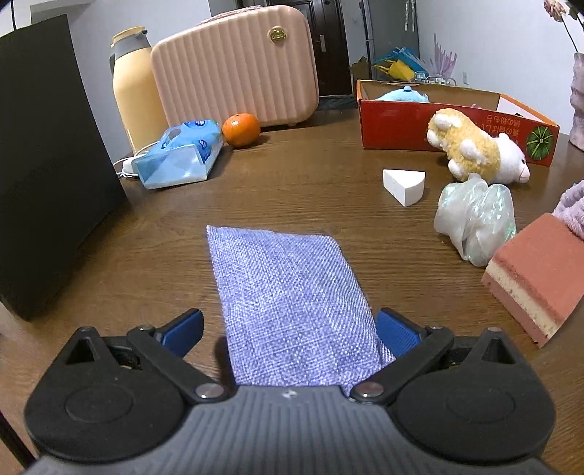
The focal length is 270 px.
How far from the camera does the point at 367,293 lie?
0.173 meters

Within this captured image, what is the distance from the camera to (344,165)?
1.046 ft

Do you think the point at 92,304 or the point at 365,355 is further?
the point at 92,304

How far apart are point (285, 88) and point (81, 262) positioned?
1.333 feet

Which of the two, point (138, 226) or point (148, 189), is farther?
point (148, 189)

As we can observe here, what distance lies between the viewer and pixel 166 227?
10.84 inches

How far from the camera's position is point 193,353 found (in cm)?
15.6

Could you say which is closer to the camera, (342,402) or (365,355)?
(342,402)

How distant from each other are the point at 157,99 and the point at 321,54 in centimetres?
432.8

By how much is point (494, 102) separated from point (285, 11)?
0.452 m

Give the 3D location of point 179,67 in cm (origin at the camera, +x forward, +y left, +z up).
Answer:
(39.5, 20.5, 32.5)

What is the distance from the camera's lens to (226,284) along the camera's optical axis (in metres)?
0.143

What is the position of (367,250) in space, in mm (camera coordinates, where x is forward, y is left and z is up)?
(203, -58, -5)

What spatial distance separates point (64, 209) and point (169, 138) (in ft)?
0.614

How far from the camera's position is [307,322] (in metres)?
0.129

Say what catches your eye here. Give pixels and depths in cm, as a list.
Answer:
- flat purple cloth pouch (288, 303): 13.6 cm
- yellow flask (135, 95): 44.9 cm
- blue tissue pack (179, 154): 32.2 cm
- pink case (234, 69): 39.7 cm
- white foam wedge (403, 181): 23.3 cm
- blue plush (403, 96): 29.0 cm

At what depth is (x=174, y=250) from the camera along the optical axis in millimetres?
240

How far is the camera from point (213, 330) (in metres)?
0.168
